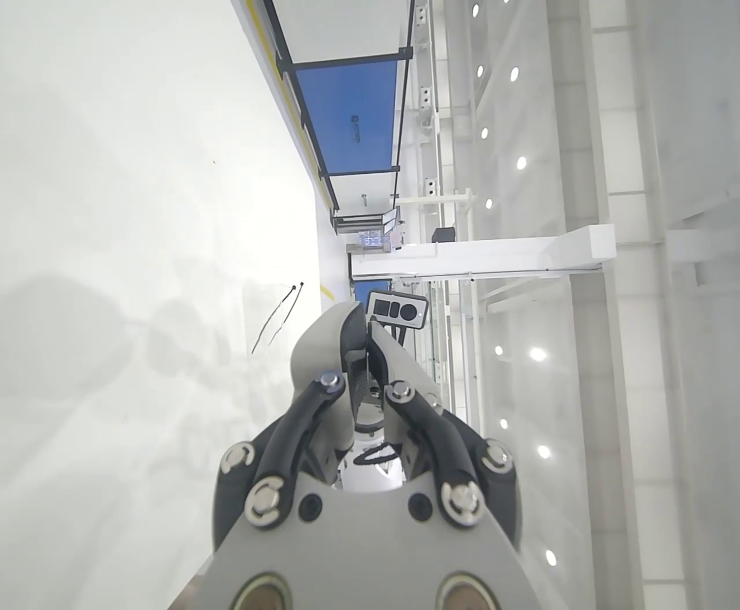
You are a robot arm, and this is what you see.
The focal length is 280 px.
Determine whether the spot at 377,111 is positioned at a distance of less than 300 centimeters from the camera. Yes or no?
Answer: Yes
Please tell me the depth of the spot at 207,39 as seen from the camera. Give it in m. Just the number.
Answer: 0.241
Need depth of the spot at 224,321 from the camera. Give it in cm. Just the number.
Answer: 27.3
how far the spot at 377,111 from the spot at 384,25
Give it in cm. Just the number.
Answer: 59.3
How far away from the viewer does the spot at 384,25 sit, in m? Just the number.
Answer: 1.603
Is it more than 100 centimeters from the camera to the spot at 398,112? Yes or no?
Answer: Yes
